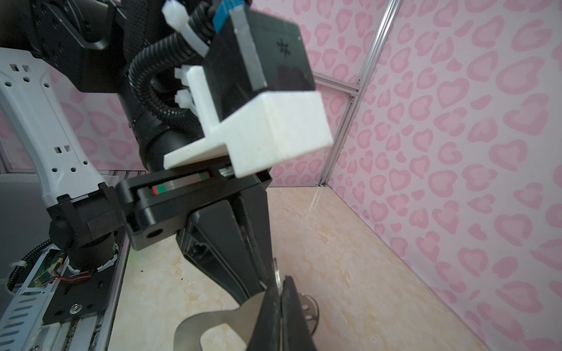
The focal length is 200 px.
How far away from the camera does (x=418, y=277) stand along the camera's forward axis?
22.59 inches

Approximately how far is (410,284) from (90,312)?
2.272 ft

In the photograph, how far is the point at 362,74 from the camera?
2.495ft

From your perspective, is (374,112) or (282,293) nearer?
(282,293)

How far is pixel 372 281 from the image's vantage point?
510 millimetres

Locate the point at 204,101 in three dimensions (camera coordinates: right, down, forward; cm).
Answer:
(-2.8, -2.7, 7.4)

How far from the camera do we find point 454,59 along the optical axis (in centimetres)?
54.1

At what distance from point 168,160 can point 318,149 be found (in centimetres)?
8.6

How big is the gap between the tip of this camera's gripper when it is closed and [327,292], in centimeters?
41.9

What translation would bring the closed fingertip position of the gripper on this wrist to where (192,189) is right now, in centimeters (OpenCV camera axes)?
(-4.7, -4.3, 1.5)

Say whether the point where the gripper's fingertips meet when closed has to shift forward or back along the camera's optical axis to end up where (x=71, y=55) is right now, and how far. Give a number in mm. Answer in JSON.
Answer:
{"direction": "forward", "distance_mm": 44}

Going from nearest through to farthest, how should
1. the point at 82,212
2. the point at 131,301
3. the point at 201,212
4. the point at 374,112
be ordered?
the point at 201,212 → the point at 82,212 → the point at 131,301 → the point at 374,112

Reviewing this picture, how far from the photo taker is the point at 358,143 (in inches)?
31.68

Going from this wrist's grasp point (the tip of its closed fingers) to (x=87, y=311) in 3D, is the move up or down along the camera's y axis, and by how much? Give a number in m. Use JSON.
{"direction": "down", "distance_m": 0.145}

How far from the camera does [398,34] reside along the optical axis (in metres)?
0.677

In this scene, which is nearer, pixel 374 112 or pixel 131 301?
pixel 131 301

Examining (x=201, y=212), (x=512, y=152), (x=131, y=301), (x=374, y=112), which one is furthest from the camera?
(x=374, y=112)

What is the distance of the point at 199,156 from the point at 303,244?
20.22 inches

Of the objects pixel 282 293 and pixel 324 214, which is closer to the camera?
pixel 282 293

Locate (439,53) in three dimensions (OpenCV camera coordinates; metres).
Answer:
(0.465, -0.335, 0.571)

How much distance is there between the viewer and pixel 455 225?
52.2 centimetres

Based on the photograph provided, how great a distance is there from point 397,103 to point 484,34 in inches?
9.15

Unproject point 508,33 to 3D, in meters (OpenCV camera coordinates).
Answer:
(0.530, -0.311, 0.455)

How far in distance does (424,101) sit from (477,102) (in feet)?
0.407

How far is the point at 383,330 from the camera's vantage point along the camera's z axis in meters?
0.410

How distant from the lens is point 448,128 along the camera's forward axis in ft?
1.786
